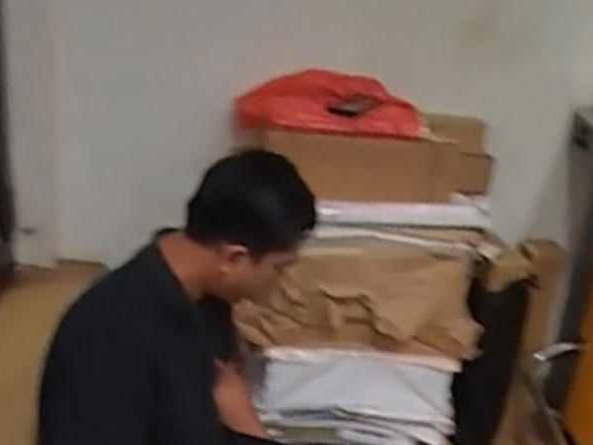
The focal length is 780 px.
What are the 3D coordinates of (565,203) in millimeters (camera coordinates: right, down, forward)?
(743, -54, 2127)

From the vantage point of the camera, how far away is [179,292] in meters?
1.22

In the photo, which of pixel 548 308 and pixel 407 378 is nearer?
pixel 407 378

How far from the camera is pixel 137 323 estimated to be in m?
1.21

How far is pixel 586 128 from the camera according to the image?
6.086ft

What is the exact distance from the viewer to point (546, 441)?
83.08 inches

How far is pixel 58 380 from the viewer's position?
1226mm

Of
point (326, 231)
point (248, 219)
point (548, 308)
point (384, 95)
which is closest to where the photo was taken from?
point (248, 219)

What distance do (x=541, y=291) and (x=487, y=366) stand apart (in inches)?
11.62

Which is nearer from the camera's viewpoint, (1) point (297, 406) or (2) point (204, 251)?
(2) point (204, 251)

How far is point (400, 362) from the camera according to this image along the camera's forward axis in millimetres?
1840

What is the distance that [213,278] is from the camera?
1192 mm

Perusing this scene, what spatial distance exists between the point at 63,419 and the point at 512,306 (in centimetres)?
112.8

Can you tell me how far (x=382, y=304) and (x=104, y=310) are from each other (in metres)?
0.74

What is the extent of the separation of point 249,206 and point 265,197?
27 mm

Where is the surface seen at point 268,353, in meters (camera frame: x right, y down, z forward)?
(-0.064, 0.304, 1.814)

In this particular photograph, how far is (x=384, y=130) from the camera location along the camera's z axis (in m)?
1.81

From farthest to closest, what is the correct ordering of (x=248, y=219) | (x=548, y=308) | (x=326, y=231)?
(x=548, y=308) > (x=326, y=231) > (x=248, y=219)

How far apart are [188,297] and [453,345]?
0.84 meters

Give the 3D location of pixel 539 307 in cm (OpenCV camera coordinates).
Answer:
(65.5, 23.0, 207.8)

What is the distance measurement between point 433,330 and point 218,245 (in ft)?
2.68

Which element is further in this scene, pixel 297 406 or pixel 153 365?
pixel 297 406

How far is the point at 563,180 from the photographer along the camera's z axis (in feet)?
6.92
